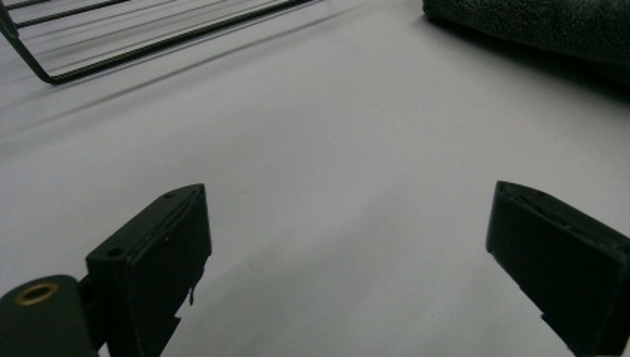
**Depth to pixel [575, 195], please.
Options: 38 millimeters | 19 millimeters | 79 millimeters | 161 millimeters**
161 millimeters

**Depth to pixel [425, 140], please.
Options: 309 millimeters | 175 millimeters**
175 millimeters

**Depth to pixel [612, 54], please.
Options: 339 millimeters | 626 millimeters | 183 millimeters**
183 millimeters

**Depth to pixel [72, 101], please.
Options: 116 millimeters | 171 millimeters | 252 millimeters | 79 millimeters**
171 millimeters

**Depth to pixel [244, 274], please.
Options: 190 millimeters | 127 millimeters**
127 millimeters

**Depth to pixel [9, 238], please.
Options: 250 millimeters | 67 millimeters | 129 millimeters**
129 millimeters

